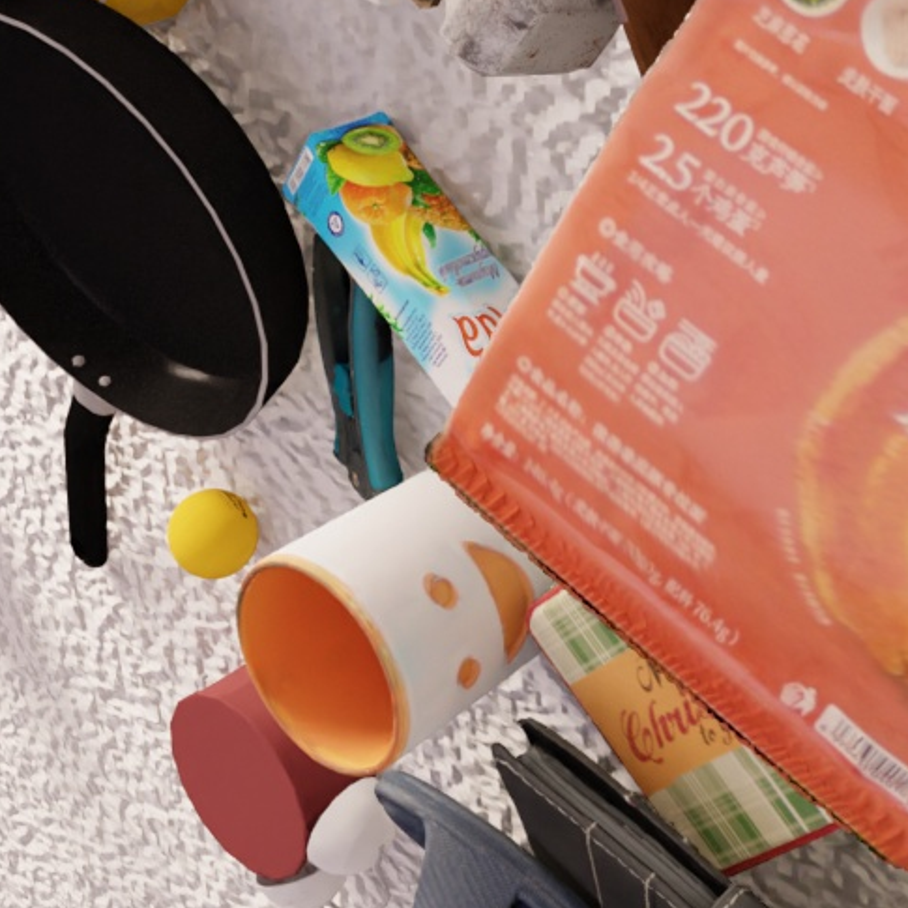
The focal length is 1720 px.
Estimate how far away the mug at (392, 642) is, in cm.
61.7
